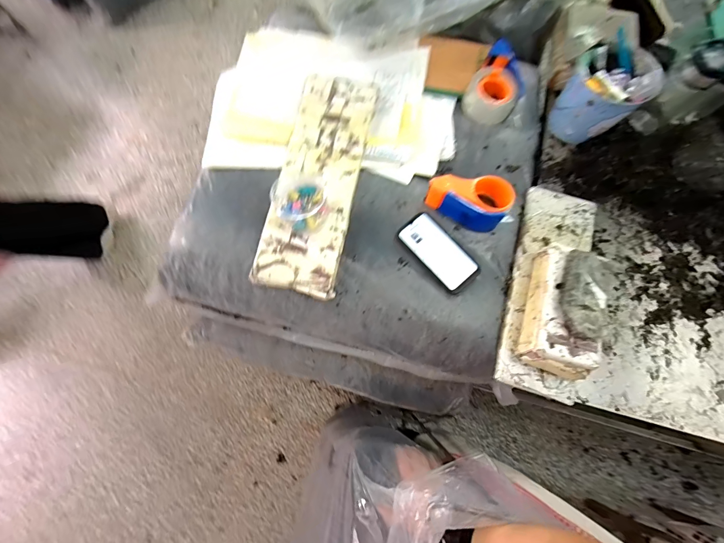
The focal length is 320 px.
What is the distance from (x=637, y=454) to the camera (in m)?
1.154

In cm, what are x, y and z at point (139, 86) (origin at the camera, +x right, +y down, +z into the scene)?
(-110.0, -91.8, 159.9)

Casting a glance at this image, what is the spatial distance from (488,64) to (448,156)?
9.18 inches

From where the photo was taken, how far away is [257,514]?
108.1 cm

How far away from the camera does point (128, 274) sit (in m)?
1.321

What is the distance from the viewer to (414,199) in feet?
2.197

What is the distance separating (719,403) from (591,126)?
55.9cm

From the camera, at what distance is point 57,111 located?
60.89 inches

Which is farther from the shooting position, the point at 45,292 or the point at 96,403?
the point at 45,292

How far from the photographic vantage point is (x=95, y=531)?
3.466 feet

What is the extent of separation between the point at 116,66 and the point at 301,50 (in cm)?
150.5

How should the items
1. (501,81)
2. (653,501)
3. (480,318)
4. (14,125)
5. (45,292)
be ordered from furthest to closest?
(14,125) → (45,292) → (653,501) → (501,81) → (480,318)

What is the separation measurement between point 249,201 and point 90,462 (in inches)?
45.51

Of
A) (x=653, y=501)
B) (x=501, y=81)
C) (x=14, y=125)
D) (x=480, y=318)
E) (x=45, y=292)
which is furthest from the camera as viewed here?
(x=14, y=125)

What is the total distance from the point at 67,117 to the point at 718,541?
2689 mm

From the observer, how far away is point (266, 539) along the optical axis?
3.471 feet

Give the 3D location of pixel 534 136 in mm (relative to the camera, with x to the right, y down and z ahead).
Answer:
(376, -294, 703)

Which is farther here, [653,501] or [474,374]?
[653,501]

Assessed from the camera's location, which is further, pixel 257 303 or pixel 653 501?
pixel 653 501

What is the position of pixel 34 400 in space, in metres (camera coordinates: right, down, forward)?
(-1.177, 0.463, 1.160)

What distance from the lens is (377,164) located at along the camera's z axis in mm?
682

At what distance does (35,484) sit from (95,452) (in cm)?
20.1

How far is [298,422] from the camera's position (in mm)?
1174
